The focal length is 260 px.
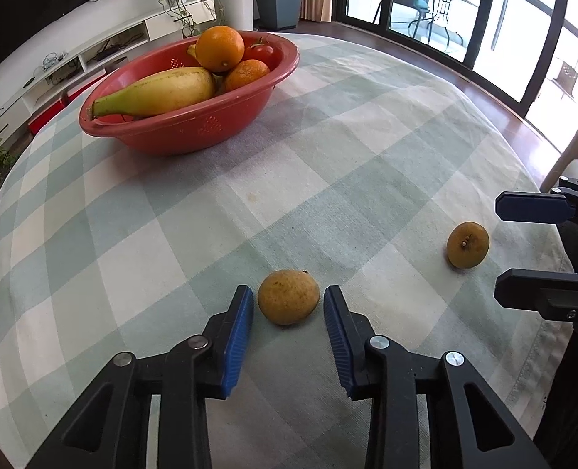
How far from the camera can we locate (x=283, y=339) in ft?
0.386

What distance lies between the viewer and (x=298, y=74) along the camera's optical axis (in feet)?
0.827

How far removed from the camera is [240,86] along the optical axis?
157mm

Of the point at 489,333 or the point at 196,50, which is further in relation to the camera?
the point at 196,50

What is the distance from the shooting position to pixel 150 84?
0.373 ft

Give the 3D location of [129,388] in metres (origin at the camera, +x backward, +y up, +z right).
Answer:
(-0.053, -0.044, -0.045)

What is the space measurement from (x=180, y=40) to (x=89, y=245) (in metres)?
0.242

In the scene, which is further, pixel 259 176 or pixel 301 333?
pixel 259 176

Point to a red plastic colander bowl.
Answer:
[196,123]

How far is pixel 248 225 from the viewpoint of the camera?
0.493ft

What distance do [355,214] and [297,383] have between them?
102mm

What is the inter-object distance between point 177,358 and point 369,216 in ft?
0.426

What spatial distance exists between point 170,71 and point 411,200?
182 millimetres

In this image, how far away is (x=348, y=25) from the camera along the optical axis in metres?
1.837

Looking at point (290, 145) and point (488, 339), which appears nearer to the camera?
point (488, 339)

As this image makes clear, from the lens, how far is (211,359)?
0.073m

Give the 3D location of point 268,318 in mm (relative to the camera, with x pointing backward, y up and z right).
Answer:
(-113, -38, -9)

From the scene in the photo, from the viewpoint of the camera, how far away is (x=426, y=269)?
13.5 centimetres
